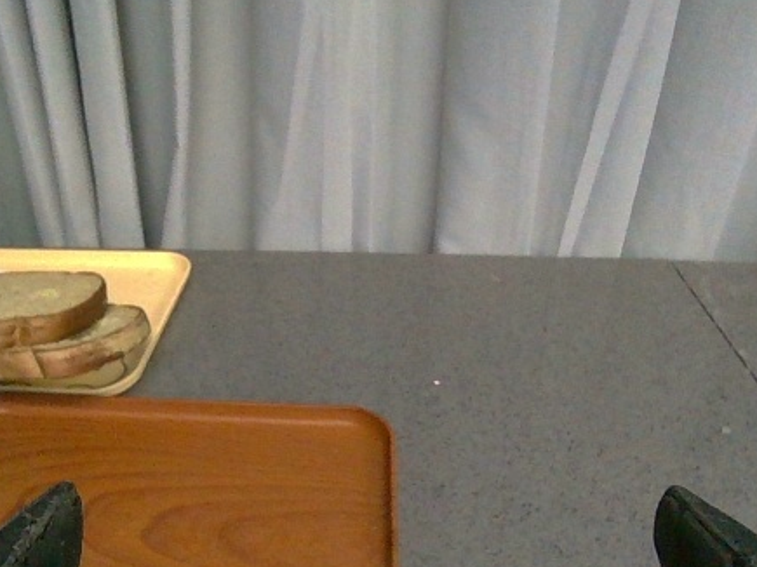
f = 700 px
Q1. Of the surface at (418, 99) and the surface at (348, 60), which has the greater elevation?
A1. The surface at (348, 60)

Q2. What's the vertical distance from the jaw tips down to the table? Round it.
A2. 24 cm

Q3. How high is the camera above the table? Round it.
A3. 31 cm

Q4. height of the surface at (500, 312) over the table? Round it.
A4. 0 cm

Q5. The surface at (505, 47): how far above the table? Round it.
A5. 21 cm

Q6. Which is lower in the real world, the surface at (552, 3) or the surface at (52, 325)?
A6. The surface at (52, 325)

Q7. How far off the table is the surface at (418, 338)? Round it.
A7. 0 cm

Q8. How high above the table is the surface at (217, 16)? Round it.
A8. 22 cm

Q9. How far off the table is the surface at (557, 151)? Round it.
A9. 12 cm

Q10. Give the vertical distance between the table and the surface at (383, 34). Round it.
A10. 21 cm

